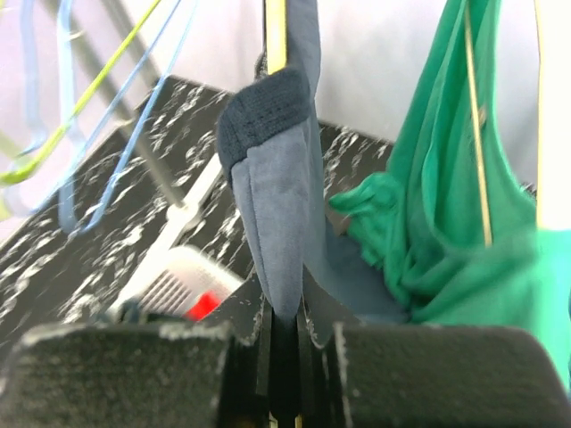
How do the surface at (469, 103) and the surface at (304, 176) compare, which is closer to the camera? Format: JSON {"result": "surface at (304, 176)"}
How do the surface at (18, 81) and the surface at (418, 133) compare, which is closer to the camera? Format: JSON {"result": "surface at (418, 133)"}
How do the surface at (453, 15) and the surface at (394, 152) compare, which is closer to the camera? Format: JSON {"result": "surface at (453, 15)"}
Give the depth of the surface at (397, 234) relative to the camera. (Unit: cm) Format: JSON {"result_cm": 53.2}
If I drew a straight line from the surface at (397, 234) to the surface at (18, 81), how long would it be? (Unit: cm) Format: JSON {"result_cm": 76.0}
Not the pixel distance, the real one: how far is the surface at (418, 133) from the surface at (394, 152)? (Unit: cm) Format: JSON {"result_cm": 6.3}
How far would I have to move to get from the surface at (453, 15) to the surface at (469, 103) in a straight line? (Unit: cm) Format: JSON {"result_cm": 7.7}
